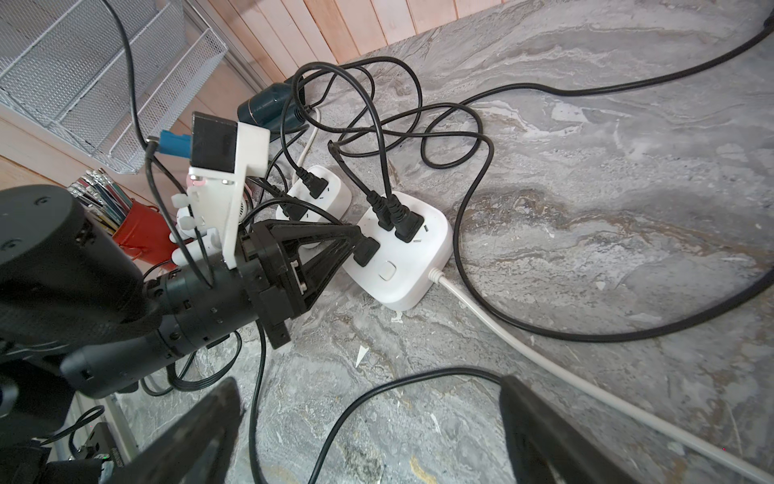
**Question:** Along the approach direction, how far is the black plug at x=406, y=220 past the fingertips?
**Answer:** 16.6 cm

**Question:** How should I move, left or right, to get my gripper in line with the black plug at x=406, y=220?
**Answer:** right

